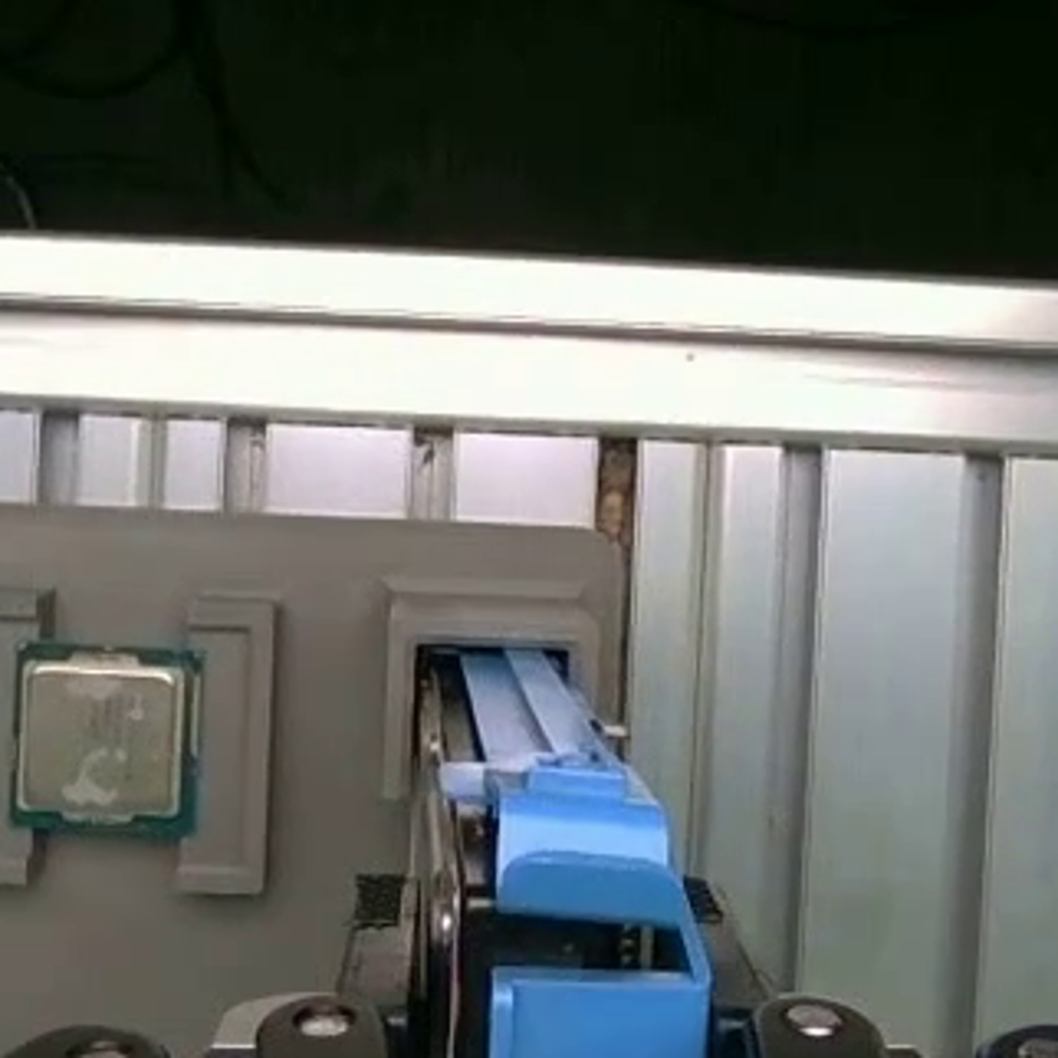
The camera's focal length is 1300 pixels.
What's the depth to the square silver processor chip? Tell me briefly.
The square silver processor chip is at a depth of 10.1 inches.
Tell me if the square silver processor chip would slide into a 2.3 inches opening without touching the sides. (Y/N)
Y
